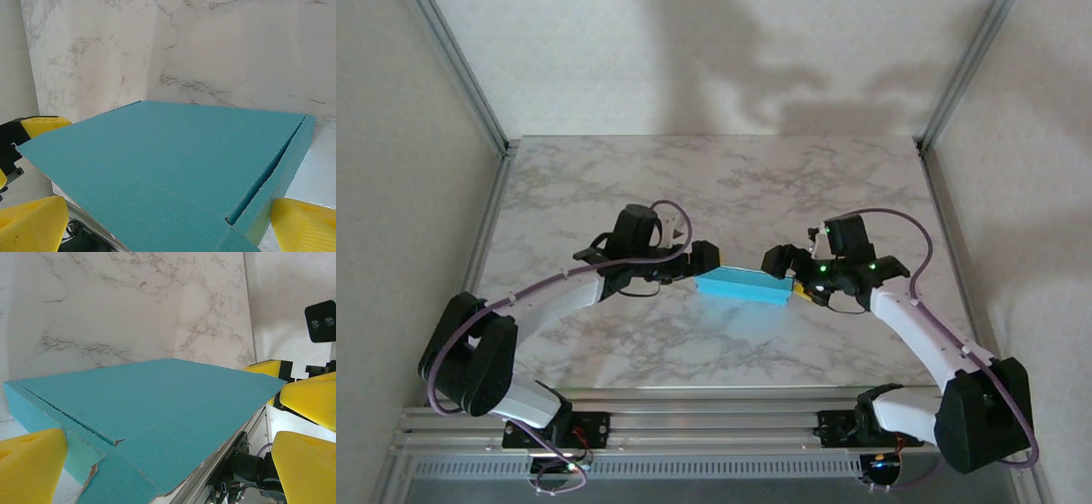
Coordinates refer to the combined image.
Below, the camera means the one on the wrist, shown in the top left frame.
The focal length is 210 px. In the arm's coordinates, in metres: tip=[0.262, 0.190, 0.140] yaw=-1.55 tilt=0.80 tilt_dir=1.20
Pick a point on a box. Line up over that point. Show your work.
Box: at (173, 163)
Where the gripper would land: (169, 207)
Offset right in the image: about -0.017 m
Offset up in the image: about 0.011 m
Image right, in the arm's axes = (cos(yaw), sin(yaw)) = (cos(-1.55), sin(-1.55)) = (0.021, -1.000)
Image up, in the arm's axes = (-sin(yaw), cos(yaw)) = (1.000, 0.021)
Move = offset right * image right + offset up * image up = -0.017 * (0.021, -1.000) + 0.011 * (1.000, 0.021) = (0.011, 0.017) m
Target = tip + move = (0.262, 0.190) + (0.011, 0.017) = (0.273, 0.207) m
Length of the move = sqrt(0.011^2 + 0.017^2) = 0.02025 m
Already lined up (within 0.02 m)? 0.02025 >= 0.02, so no
